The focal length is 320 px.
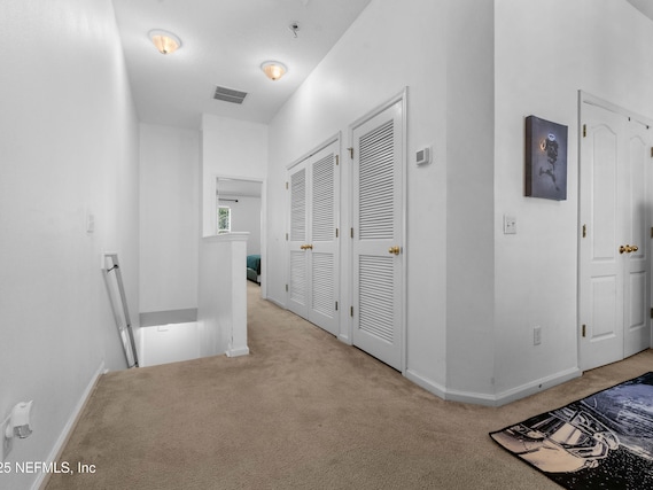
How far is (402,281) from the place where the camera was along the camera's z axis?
233 centimetres

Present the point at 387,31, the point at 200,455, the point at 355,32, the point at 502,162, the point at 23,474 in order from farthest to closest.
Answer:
the point at 355,32 > the point at 387,31 > the point at 502,162 > the point at 200,455 > the point at 23,474

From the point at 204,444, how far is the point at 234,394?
20.2 inches

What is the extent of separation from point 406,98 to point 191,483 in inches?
99.1

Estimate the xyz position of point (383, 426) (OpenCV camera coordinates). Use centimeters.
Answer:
(30, 95, 168)

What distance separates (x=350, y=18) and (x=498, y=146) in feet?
6.94

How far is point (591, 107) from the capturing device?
234 cm

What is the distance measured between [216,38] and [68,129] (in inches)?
90.0

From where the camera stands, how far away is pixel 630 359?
2.58 m

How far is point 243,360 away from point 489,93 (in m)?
2.57

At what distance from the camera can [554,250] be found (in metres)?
2.11

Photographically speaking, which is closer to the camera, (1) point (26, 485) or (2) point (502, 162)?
(1) point (26, 485)

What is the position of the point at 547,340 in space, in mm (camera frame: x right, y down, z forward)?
(1469, 630, 2079)

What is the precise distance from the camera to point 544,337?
2061mm

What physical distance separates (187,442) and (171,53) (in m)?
3.84

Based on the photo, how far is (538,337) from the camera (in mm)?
2031

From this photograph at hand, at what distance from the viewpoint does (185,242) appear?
19.0 feet

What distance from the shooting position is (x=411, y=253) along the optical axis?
227cm

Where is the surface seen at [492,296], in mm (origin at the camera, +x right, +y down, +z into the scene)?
(973, 301, 1842)

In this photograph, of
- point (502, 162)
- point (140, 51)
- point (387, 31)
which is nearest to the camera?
point (502, 162)

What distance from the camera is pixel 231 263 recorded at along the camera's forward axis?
2.77 metres

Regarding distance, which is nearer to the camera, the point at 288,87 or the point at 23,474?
the point at 23,474

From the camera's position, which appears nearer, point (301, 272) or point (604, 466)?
point (604, 466)
